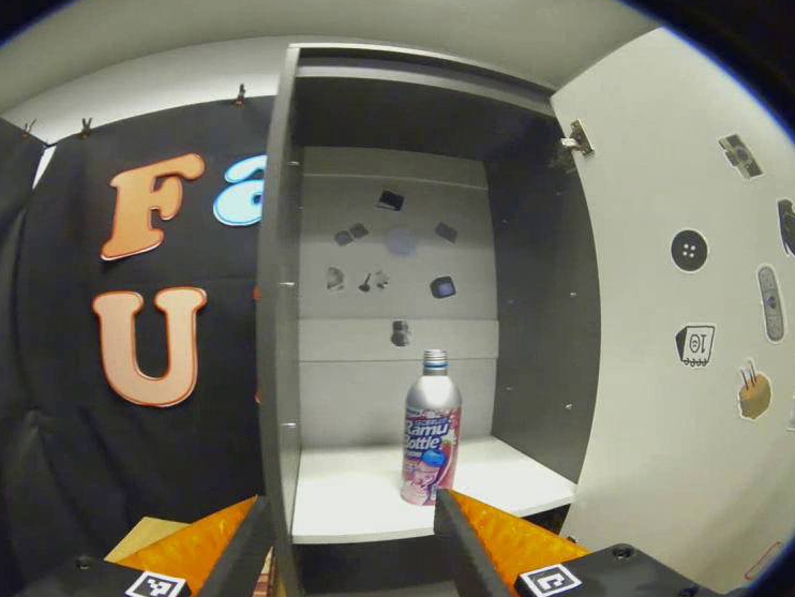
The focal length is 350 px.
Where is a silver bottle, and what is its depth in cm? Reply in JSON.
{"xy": [431, 427], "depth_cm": 35.4}
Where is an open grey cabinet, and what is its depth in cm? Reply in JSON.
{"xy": [279, 384], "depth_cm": 29.2}
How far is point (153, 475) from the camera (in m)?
0.74
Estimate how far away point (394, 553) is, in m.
0.50
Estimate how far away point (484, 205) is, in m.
0.60
